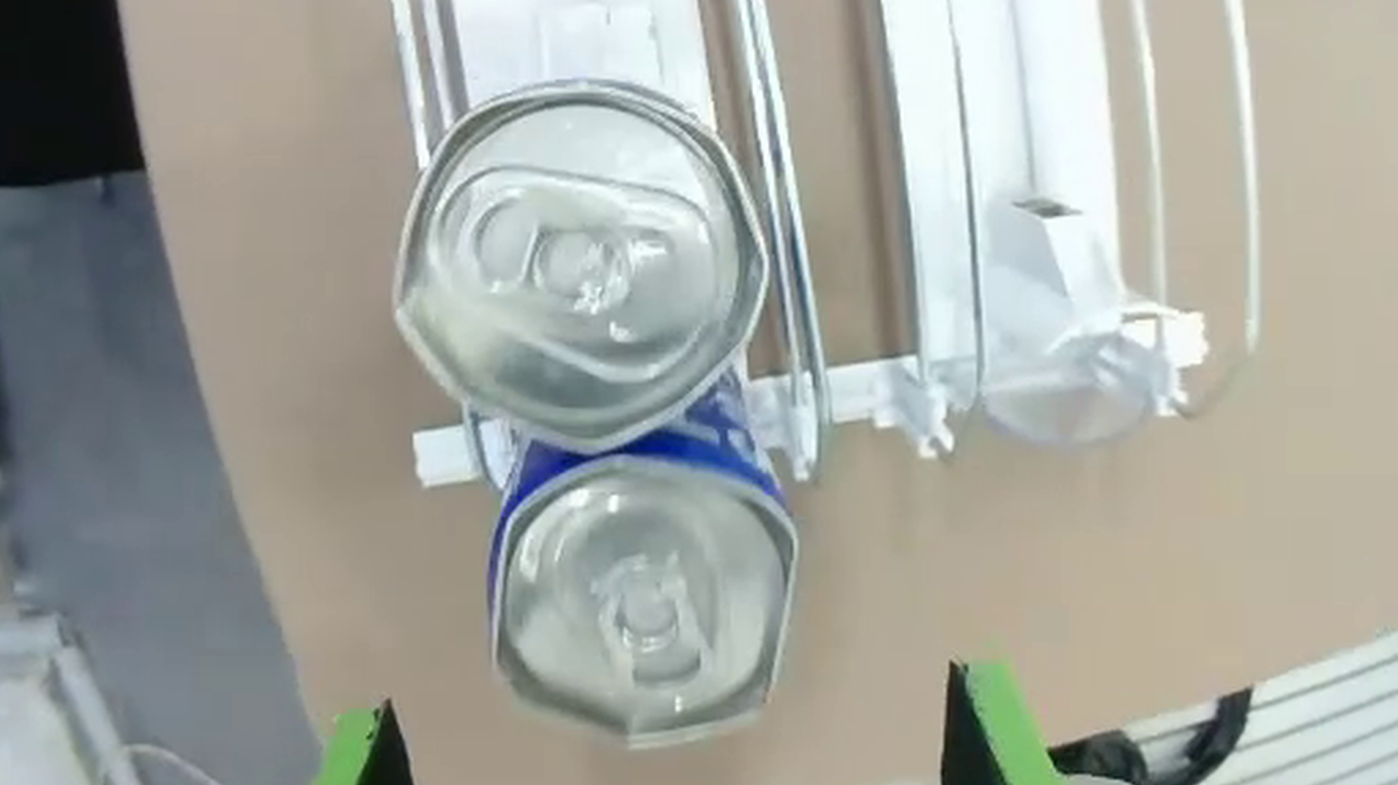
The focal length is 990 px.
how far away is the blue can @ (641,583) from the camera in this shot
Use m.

around 0.151 m

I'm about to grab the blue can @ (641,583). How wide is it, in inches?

around 2.0 in

